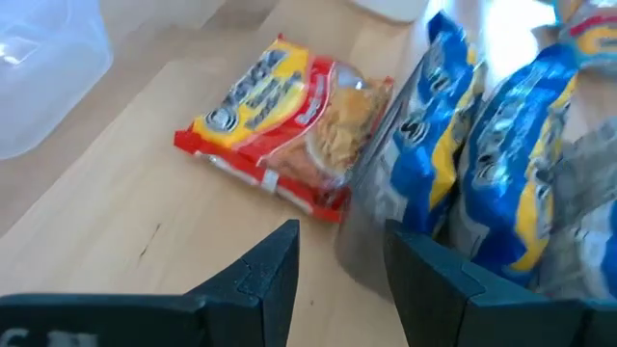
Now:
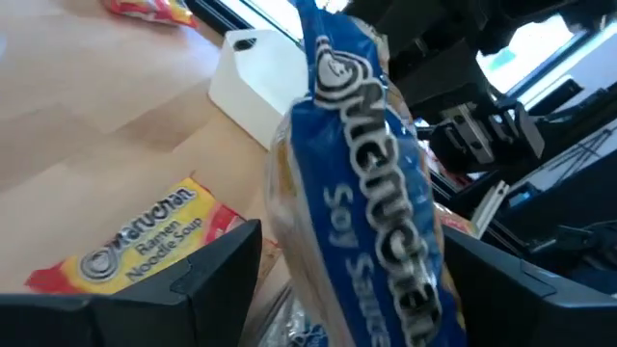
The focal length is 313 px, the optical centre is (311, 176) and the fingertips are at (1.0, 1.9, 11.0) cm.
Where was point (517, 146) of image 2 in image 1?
out of view
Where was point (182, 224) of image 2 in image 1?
[283, 78]
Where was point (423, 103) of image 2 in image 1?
out of view
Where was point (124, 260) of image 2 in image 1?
[240, 114]
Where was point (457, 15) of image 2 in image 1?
out of view
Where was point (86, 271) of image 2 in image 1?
[212, 125]
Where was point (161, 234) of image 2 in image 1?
[266, 90]
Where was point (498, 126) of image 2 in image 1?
out of view
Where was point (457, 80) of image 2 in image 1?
out of view
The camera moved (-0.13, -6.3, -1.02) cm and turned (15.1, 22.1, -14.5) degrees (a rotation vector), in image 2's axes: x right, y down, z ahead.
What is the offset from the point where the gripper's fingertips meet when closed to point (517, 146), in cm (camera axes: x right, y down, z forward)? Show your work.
In image 1: out of view, so can't triangulate
Depth ≈ 17.5 cm
Right of the camera = (x - centre x) · depth / focal length = (517 - 311) · 17.5 / 313 = 11.5 cm
Down from the camera = (y - centre y) · depth / focal length = (146 - 176) · 17.5 / 313 = -1.7 cm
From the fingertips = (right, down, depth) - fingertips = (11.5, -1.7, 17.5) - (1.0, 1.9, 11.0) = (10.5, -3.6, 6.5) cm
Between the fingers? no
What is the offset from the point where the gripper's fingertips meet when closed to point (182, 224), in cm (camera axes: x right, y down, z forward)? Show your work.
In image 1: (283, 78)
Lens distortion: small
Without the rotation = (283, 78) rotated by (-15.1, -22.1, 14.5) degrees = (173, 138)
Parallax in y = 138 - 224 = -86 px
Pixels from centre = 138 - 176 = -38 px
Depth = (focal length · move down - pixels from centre · move ahead) / parallax = (313 · (-6.3) - (-38) · (-1.02)) / (-86) = (-1971.9 - 38.76) / (-86) = -2010.66 / (-86) = 23.4 cm
Right of the camera = (x - centre x) · depth / focal length = (182 - 311) · 23.4 / 313 = -9.6 cm
Down from the camera = (y - centre y) · depth / focal length = (224 - 176) · 23.4 / 313 = 3.6 cm
From the fingertips = (right, down, depth) - fingertips = (-9.6, 3.6, 23.4) - (1.0, 1.9, 11.0) = (-10.6, 1.7, 12.4) cm
Between the fingers? no
